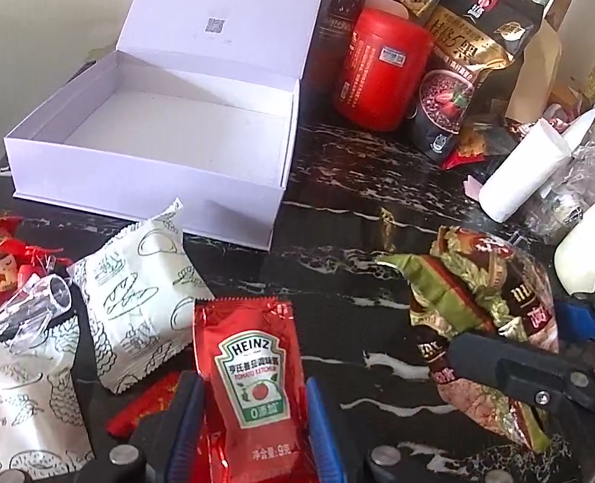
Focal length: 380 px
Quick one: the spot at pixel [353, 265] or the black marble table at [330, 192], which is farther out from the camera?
black marble table at [330, 192]
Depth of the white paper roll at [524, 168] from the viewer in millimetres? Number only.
388
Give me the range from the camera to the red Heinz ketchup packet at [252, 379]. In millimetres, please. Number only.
119
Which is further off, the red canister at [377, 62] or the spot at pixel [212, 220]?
red canister at [377, 62]
